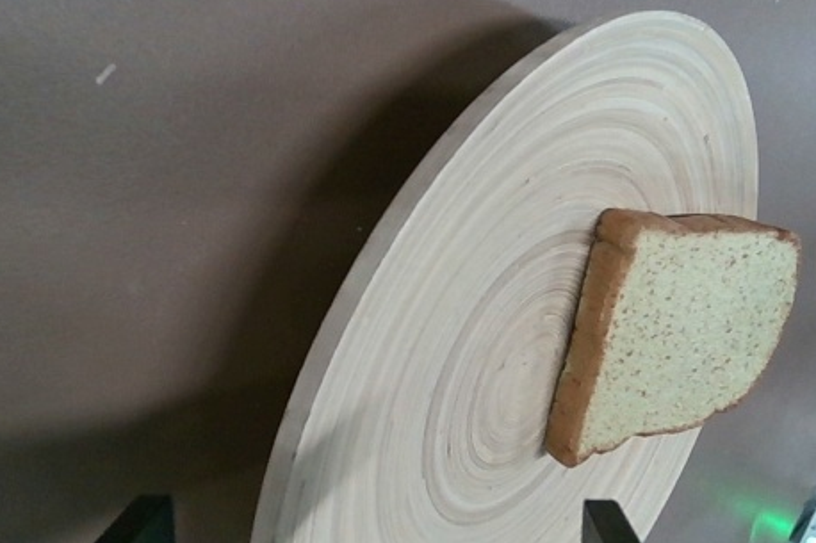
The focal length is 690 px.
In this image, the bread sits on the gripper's right.
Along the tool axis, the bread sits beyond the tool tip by 14.6 cm.
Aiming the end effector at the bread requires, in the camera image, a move up.
